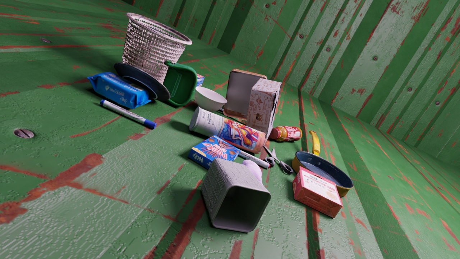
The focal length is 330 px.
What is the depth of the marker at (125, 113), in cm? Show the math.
Edge pixels: (100, 101), (155, 127)
True size across the view ≈ 15.1 cm
Size in the image = √((155 − 100)² + (127 − 101)²) = 61 px
Depth = focal length × true size / size in the image = 330 × 15.1 / 61 = 81.7 cm
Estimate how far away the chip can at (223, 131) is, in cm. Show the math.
Edge pixels: (191, 117), (263, 146)
True size across the view ≈ 22.1 cm
Size in the image = √((263 − 191)² + (146 − 117)²) = 78 px
Depth = focal length × true size / size in the image = 330 × 22.1 / 78 = 93.5 cm
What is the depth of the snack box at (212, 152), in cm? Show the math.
Edge pixels: (188, 157), (239, 150)
True size across the view ≈ 13.1 cm
Size in the image = √((239 − 188)² + (157 − 150)²) = 51 px
Depth = focal length × true size / size in the image = 330 × 13.1 / 51 = 84.8 cm
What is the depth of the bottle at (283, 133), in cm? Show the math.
Edge pixels: (270, 133), (302, 133)
True size across the view ≈ 11.8 cm
Size in the image = 302 − 270 = 32 px
Depth = focal length × true size / size in the image = 330 × 11.8 / 32 = 121.7 cm
